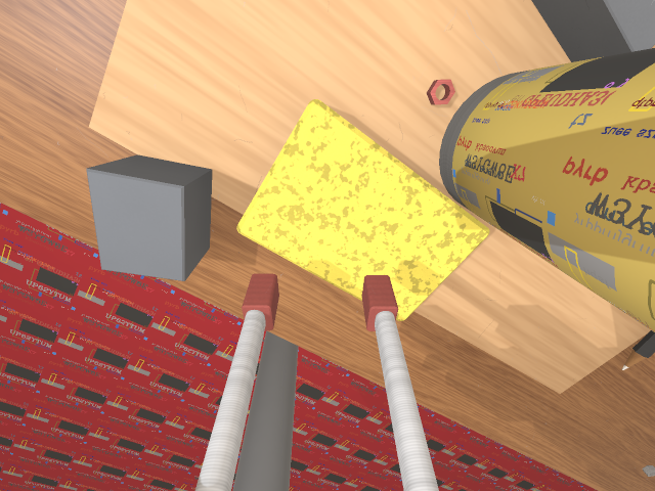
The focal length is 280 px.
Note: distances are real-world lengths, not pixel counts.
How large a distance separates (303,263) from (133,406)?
1.77 m

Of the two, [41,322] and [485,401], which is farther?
[41,322]

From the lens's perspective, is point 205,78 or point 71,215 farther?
point 71,215

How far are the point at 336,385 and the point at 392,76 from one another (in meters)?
1.49

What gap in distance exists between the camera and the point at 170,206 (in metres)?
0.11

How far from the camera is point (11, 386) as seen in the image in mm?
1311

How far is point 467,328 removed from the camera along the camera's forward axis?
0.624ft

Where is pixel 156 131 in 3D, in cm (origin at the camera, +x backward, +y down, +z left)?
(-12.9, -5.2, 7.8)

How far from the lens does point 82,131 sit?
0.13m

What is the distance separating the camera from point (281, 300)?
0.577ft

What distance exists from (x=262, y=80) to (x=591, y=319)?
0.25 m

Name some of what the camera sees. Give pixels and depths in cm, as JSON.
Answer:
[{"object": "nut", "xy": [447, 94], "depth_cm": 12.5}, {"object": "sponge", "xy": [357, 213], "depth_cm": 12.5}, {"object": "block", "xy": [150, 216], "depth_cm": 11.1}]

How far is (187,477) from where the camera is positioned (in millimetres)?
1700

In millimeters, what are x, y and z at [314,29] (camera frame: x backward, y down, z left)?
(-116, -88, 5)

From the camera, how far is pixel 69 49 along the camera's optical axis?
116 millimetres

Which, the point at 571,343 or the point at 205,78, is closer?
the point at 205,78

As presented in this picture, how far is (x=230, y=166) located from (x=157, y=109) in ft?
0.12

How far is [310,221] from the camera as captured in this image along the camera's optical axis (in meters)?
0.13
